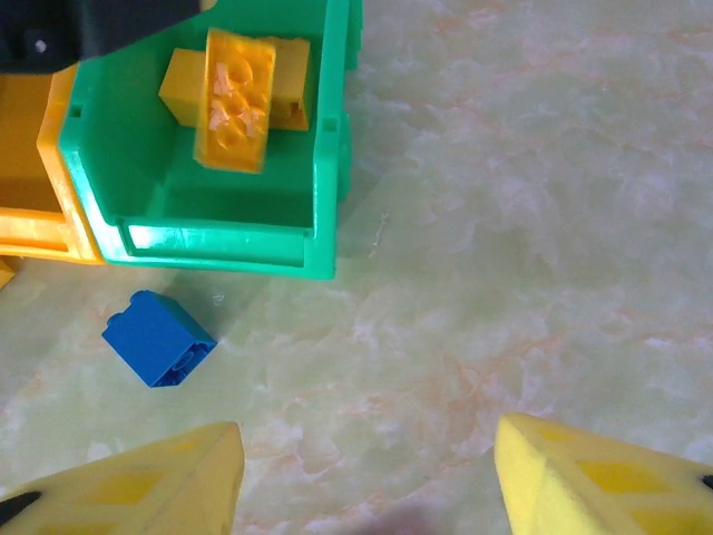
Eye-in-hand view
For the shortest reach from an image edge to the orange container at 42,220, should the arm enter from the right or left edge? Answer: left
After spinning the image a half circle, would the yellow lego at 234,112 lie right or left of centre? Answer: right
